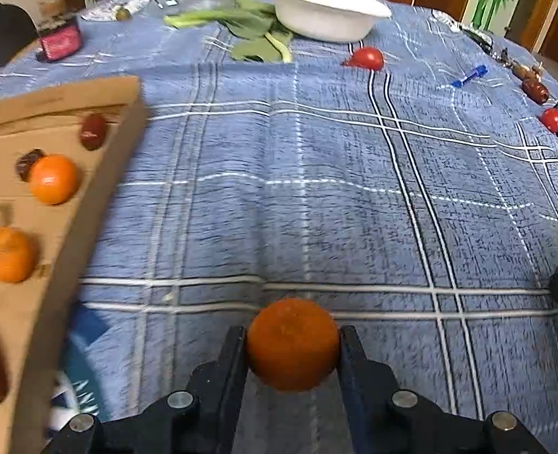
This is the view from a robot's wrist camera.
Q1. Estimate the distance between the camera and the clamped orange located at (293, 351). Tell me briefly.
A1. Roughly 0.099 metres from the viewpoint.

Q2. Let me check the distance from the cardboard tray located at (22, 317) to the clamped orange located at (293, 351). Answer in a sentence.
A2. It comes to 0.152 metres.

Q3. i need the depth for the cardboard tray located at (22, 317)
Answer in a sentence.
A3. The cardboard tray located at (22, 317) sits about 0.140 metres away.

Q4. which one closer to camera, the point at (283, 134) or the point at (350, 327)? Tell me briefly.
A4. Looks like the point at (350, 327).

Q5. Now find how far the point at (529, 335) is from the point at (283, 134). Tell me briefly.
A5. About 0.210 metres apart.

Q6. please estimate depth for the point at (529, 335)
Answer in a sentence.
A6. Its depth is about 0.148 metres.

